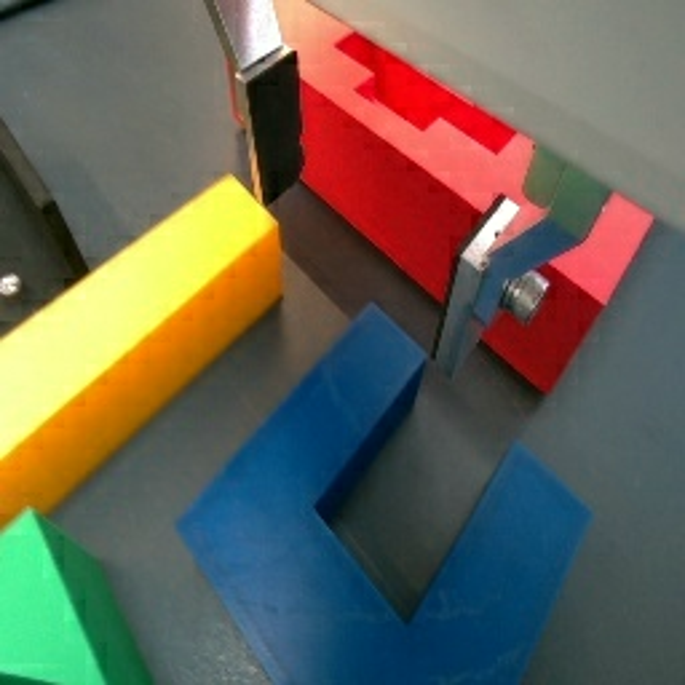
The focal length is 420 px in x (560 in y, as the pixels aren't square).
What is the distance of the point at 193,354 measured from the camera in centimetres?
18.7

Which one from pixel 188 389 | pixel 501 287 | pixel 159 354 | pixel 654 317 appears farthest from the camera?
pixel 654 317

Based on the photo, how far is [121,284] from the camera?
0.562ft

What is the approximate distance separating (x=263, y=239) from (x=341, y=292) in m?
0.051

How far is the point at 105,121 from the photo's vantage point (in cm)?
28.4

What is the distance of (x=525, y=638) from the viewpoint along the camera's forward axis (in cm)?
12.3

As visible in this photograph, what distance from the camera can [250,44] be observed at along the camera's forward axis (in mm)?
125

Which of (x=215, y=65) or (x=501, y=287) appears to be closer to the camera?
(x=501, y=287)

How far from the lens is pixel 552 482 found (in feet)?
0.475

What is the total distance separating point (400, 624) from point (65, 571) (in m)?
0.099

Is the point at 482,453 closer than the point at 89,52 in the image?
Yes

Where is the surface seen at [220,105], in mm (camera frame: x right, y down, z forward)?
(-81, -126, 294)

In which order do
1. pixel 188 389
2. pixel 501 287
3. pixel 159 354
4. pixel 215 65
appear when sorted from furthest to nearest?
pixel 215 65
pixel 188 389
pixel 159 354
pixel 501 287

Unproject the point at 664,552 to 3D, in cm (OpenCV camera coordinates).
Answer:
(13.1, 6.3, 16.4)

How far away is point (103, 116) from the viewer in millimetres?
287

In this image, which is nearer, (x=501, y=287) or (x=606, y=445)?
(x=501, y=287)

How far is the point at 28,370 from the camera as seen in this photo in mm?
152

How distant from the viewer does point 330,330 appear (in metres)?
0.209

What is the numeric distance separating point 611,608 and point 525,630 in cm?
5.6

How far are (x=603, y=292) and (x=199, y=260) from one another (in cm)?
15.8

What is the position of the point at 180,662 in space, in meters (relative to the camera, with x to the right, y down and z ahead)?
(-0.054, 0.084, 0.144)

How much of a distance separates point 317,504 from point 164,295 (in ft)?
0.290

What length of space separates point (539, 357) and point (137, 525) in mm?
175
